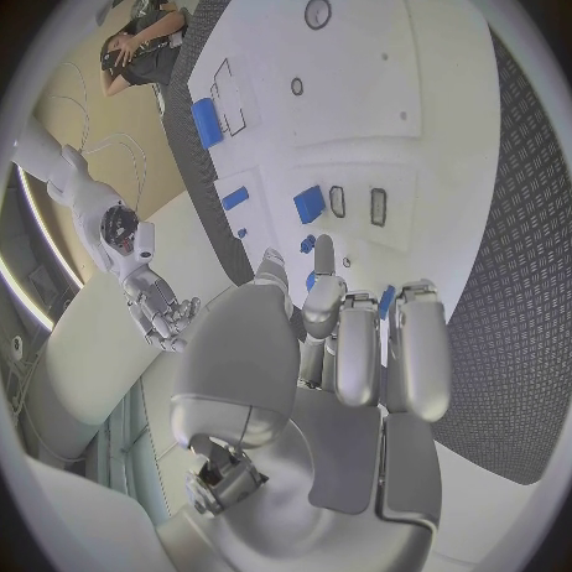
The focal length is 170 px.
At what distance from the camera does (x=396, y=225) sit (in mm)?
104

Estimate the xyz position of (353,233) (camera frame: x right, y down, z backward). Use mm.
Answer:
(60, -38, -140)

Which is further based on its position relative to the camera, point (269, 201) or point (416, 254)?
point (269, 201)

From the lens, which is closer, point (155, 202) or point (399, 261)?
point (399, 261)

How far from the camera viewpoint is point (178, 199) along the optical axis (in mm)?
1203

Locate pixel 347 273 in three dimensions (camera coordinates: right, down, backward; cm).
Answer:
(6.7, -1.2, -17.7)

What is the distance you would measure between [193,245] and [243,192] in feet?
4.816

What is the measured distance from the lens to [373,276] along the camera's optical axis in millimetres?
150

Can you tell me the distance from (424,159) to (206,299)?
1.917 metres

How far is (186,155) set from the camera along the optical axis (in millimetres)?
374

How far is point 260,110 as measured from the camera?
13.8cm

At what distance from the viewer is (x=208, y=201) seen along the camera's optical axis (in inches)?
16.37

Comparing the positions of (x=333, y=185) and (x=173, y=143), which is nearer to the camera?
(x=333, y=185)

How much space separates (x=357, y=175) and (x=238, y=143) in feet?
0.561

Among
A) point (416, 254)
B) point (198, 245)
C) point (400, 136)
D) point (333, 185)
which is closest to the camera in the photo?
point (400, 136)

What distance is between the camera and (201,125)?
0.180 m

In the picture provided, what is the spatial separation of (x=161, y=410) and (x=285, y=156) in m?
1.566

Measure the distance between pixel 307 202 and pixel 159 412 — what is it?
1.577 m

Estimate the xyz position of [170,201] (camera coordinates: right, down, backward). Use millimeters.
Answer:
(-990, -584, -1177)

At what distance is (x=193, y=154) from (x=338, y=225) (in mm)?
400

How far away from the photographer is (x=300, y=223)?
0.626 ft

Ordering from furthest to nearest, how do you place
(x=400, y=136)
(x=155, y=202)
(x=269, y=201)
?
(x=155, y=202)
(x=269, y=201)
(x=400, y=136)

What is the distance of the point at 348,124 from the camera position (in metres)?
0.090
